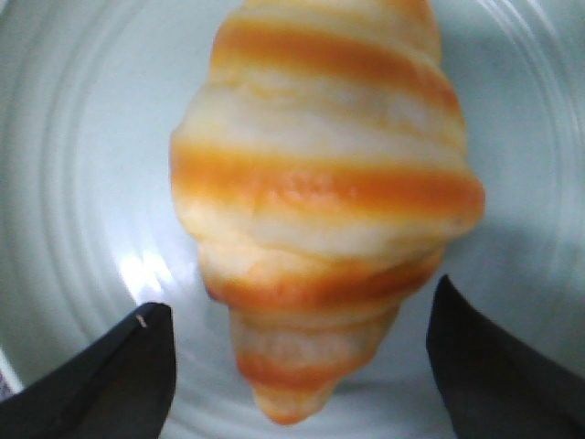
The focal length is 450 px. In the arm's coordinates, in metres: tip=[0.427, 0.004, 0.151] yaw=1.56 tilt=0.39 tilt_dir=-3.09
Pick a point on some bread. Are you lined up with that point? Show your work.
Bread: at (325, 187)
Where the gripper would land: (301, 332)
Offset right in the image: about 0.007 m
Offset up in the image: about 0.037 m
Image right, in the arm's axes = (cos(yaw), sin(yaw)) = (cos(1.56), sin(1.56)) = (0.011, 1.000)
Image up, in the arm's axes = (-sin(yaw), cos(yaw)) = (-1.000, 0.011)
Move = offset right * image right + offset up * image up = 0.007 * (0.011, 1.000) + 0.037 * (-1.000, 0.011) = (-0.037, 0.007) m
Target = tip + move = (0.427, 0.004) + (-0.037, 0.007) = (0.390, 0.011) m
Length of the move = sqrt((-0.037)^2 + 0.007^2) = 0.038 m
Lined up (within 0.02 m)? 0.038 >= 0.02, so no
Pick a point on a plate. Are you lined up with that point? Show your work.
Plate: at (101, 75)
Where the gripper would land: (301, 332)
Offset right in the image: about -0.063 m
Offset up in the image: about 0.077 m
Image right, in the arm's axes = (cos(yaw), sin(yaw)) = (cos(1.56), sin(1.56)) = (0.011, 1.000)
Image up, in the arm's axes = (-sin(yaw), cos(yaw)) = (-1.000, 0.011)
Move = offset right * image right + offset up * image up = -0.063 * (0.011, 1.000) + 0.077 * (-1.000, 0.011) = (-0.078, -0.062) m
Target = tip + move = (0.427, 0.004) + (-0.078, -0.062) = (0.349, -0.058) m
Length of the move = sqrt((-0.078)^2 + (-0.062)^2) = 0.100 m
Lined up (within 0.02 m)? 0.100 >= 0.02, so no
